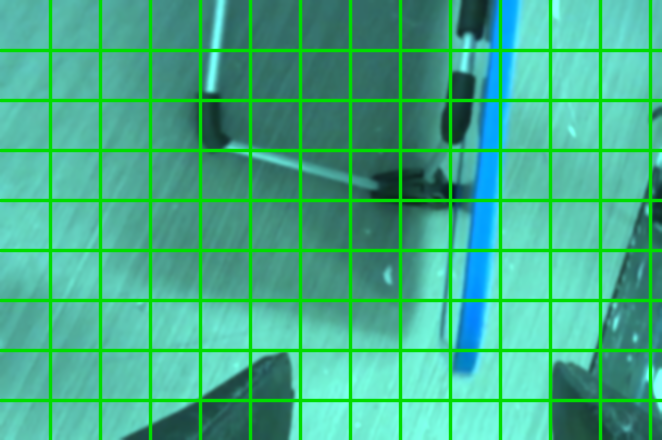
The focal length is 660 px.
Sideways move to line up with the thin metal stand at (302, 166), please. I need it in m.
Left by 0.060 m.
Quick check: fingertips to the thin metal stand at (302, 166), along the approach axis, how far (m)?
About 0.174 m.
